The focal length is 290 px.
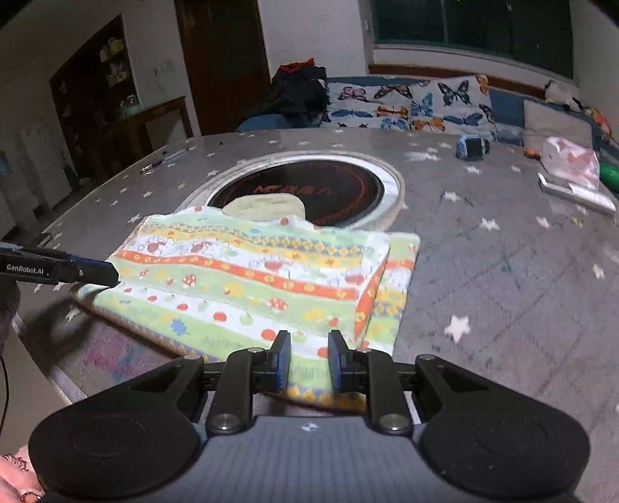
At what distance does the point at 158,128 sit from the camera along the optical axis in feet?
8.52

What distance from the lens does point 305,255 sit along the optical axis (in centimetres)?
23.6

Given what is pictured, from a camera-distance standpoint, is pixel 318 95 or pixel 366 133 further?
pixel 318 95

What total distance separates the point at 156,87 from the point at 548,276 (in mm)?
3356

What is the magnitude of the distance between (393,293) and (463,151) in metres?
0.35

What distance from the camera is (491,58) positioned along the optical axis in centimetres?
162.6

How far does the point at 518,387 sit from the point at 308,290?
16.2 centimetres

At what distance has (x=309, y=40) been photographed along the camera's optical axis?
1.70m

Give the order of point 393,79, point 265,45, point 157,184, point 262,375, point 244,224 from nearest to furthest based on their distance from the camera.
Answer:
1. point 262,375
2. point 244,224
3. point 157,184
4. point 393,79
5. point 265,45

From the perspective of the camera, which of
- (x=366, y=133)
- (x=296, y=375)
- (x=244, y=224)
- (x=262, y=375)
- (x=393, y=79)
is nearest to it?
(x=262, y=375)

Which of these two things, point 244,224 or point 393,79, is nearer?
point 244,224

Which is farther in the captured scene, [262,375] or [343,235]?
[343,235]

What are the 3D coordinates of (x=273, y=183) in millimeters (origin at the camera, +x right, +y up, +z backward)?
(-53, 123, -412)

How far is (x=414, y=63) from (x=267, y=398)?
8.867 feet

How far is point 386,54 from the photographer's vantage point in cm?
196.0

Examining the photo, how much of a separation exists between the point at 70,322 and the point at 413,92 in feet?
6.62

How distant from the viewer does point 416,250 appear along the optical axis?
23.1 centimetres

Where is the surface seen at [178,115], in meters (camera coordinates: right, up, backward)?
(-1.332, 1.551, -2.427)

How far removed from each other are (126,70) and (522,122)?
12.918 feet

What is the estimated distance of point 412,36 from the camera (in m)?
1.90

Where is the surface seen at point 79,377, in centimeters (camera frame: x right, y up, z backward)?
(-19.8, -9.5, -17.5)

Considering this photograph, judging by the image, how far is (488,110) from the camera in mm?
1404

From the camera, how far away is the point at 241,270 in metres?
0.22
